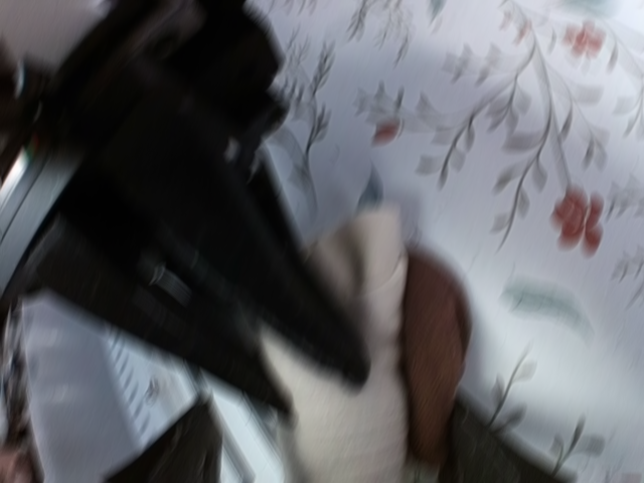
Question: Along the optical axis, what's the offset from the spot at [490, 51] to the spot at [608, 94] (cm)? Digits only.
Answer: -2.7

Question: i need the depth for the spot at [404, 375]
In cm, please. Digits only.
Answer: 8.7

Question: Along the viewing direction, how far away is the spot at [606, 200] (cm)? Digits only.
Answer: 8.0

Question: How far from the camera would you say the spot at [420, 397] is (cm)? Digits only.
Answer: 8.1

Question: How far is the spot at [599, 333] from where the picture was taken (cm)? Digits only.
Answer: 7.4

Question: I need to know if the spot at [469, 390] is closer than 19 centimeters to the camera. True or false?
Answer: true

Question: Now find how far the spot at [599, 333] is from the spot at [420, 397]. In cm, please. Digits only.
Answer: 5.7

